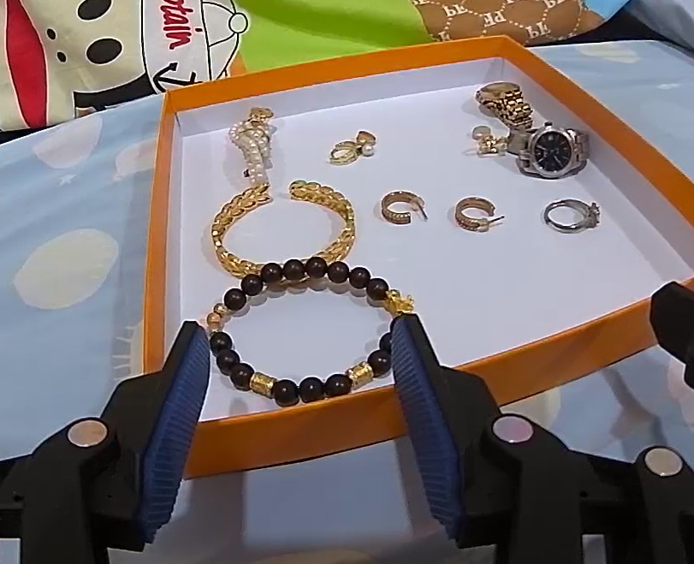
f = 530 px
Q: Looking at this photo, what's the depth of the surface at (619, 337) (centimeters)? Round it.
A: 15
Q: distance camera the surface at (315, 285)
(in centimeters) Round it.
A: 20
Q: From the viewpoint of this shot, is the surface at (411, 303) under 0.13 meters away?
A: no
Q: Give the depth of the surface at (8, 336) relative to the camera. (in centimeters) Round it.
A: 19
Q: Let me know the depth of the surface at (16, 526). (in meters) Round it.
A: 0.07
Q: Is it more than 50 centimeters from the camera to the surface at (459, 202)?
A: no
